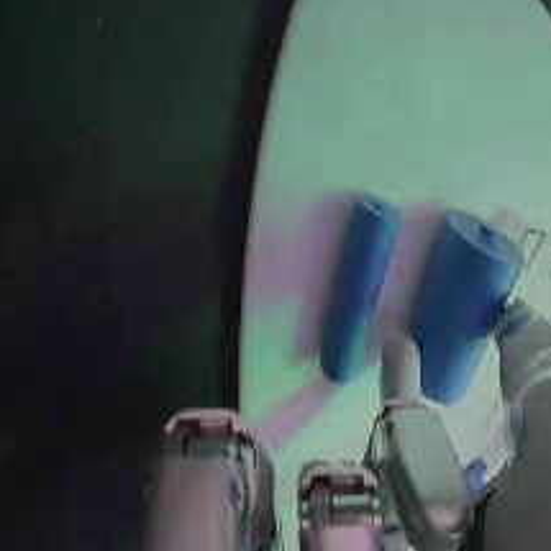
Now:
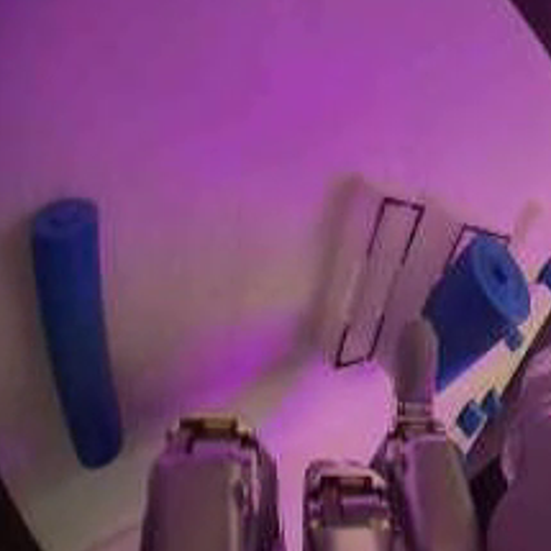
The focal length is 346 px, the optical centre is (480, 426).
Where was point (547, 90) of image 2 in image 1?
out of view
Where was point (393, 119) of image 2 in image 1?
[528, 173]
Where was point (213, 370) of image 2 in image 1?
[399, 332]
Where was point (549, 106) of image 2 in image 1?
out of view
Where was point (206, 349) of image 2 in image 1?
[400, 316]
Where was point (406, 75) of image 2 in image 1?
[538, 145]
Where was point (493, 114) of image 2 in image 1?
out of view
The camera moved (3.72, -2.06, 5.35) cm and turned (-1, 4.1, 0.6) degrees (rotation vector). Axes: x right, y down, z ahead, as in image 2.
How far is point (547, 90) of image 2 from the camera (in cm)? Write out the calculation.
In image 1: out of view, so can't triangulate
Depth by eye ≈ 12.9 cm
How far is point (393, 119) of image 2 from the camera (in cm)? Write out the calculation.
In image 1: (528, 173)
Lens distortion: too large to triangulate
Depth by eye ≈ 8.8 cm
